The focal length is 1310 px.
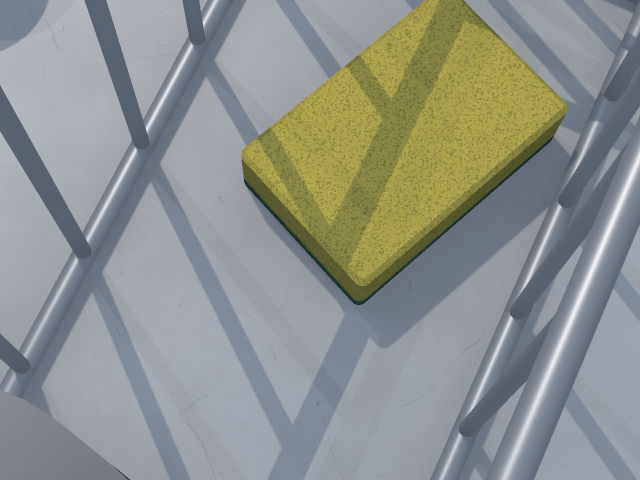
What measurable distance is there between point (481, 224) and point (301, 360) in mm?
86

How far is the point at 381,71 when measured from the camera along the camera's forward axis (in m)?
0.479

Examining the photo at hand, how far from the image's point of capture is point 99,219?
1.590 feet

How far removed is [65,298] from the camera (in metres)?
0.477

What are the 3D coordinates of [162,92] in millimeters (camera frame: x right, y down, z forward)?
(-60, -56, 499)

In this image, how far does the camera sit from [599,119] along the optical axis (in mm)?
499

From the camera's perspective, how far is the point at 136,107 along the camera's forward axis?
456 millimetres

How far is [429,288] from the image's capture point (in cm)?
49.1

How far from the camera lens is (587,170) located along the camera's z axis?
449mm

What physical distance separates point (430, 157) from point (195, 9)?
10.1 cm

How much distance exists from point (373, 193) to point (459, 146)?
0.118ft

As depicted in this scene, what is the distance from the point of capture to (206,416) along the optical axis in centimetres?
47.6

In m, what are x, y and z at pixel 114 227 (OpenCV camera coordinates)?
(-0.077, -0.005, 0.495)

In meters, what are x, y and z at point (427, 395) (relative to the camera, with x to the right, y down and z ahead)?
(0.039, 0.057, 0.480)

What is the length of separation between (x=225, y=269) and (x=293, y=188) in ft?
0.152

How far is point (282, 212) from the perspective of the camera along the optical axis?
478mm

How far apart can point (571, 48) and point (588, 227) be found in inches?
6.80

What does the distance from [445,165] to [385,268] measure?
44 mm

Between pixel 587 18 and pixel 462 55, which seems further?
pixel 587 18

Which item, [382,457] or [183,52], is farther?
[183,52]

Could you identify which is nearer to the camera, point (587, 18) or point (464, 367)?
point (464, 367)
